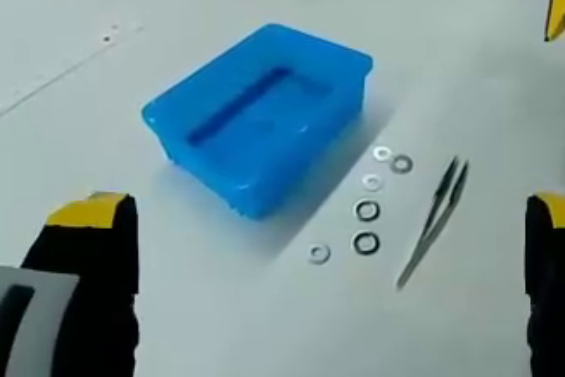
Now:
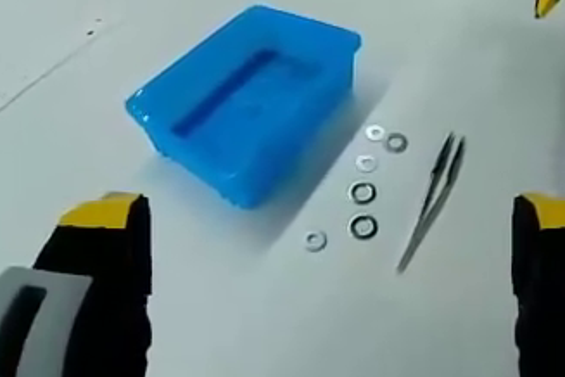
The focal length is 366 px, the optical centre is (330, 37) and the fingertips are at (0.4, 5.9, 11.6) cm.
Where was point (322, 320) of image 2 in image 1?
[322, 330]
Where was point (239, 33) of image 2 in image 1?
[254, 50]
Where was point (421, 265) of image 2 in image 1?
[421, 281]
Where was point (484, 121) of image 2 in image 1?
[490, 147]
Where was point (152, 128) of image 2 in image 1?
[166, 137]
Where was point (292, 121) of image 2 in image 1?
[302, 138]
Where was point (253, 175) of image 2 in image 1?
[262, 188]
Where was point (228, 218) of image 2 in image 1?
[236, 228]
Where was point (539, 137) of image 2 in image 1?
[543, 164]
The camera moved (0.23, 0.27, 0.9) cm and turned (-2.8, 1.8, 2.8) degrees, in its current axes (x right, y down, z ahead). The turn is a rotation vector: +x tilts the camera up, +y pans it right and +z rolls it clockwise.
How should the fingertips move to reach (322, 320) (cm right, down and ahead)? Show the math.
Match in image 1: (322, 330)
Lens distortion: too large to triangulate
Depth by eye ~ 16.3 cm
Right of the camera ~ -0.5 cm
Down from the camera ~ 16.2 cm
Offset = (right, down, depth) - fingertips = (-0.5, 16.2, 16.3) - (0.4, 5.9, 11.6) = (-0.9, 10.3, 4.7) cm
Would closing now pinch that exact spot? no
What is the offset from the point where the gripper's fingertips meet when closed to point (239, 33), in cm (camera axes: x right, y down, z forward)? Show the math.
Match in image 1: (254, 50)
Lens distortion: small
With the camera's turn undone = (254, 50) rotated by (2.8, -1.8, -2.8) degrees = (242, 36)
Disparity in x = 242 - 239 = 3 px, too small to triangulate
Depth by eye ~ 34.0 cm
Right of the camera ~ -8.7 cm
Down from the camera ~ -0.3 cm
Offset = (right, down, depth) - fingertips = (-8.7, -0.3, 34.0) - (0.4, 5.9, 11.6) = (-9.1, -6.2, 22.4) cm
Would closing now pinch that exact spot? no
